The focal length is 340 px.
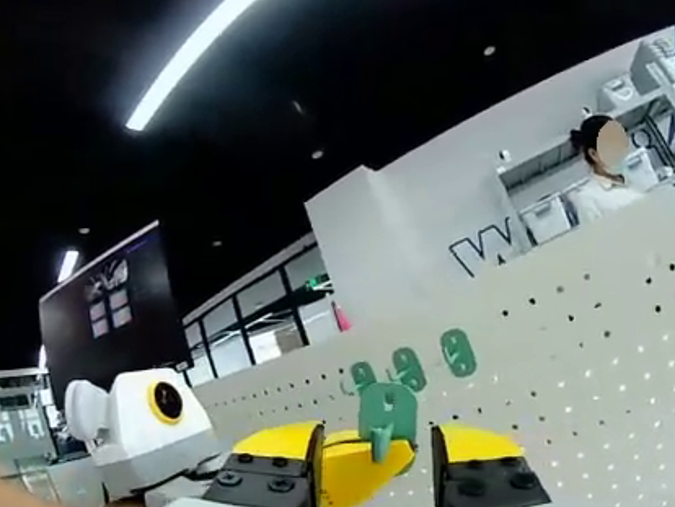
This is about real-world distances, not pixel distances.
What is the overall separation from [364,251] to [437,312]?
2687 mm

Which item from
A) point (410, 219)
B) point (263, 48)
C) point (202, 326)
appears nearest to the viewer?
point (263, 48)

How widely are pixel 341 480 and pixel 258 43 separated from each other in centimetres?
223.2

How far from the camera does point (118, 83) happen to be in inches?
62.92

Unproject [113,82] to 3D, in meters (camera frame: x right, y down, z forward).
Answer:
(-1.371, -1.024, 1.565)

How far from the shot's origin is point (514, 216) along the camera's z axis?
194.2cm

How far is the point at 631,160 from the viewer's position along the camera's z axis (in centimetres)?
148.0

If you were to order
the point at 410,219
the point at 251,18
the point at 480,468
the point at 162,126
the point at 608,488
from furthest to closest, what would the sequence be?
1. the point at 410,219
2. the point at 162,126
3. the point at 251,18
4. the point at 608,488
5. the point at 480,468

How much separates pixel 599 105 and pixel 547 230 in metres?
1.194

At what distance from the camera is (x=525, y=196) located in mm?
2373

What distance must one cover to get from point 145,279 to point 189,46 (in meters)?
1.224

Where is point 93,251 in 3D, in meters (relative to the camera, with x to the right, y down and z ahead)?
(-2.356, -0.033, 2.720)

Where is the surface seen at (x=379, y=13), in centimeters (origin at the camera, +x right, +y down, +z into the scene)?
(22.4, -151.8, 179.0)

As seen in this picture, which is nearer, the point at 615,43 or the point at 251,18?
the point at 251,18

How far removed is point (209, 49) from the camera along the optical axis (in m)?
1.375

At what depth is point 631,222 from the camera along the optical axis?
204 millimetres

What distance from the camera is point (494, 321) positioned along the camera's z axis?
268mm

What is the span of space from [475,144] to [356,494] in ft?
9.804

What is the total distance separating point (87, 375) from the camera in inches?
27.86

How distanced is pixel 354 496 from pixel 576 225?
2.224 metres

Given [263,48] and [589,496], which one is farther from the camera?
[263,48]

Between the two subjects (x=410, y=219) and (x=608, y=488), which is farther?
(x=410, y=219)

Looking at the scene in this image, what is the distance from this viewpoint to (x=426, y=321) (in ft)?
0.993
